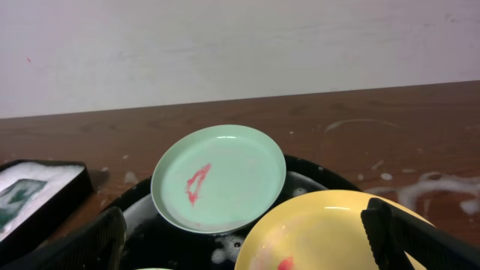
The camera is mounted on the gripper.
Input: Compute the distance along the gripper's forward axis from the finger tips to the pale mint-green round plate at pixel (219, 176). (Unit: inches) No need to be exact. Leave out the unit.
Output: 9
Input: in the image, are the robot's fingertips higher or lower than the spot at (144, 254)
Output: Higher.
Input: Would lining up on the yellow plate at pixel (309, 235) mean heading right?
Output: Yep.
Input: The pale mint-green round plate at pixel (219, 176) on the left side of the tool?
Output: Yep.
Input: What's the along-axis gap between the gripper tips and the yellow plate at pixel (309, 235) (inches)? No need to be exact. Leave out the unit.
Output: 5
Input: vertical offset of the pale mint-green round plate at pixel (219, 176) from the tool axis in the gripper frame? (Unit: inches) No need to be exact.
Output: down: 5
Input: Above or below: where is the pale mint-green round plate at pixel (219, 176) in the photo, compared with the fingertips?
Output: Above.
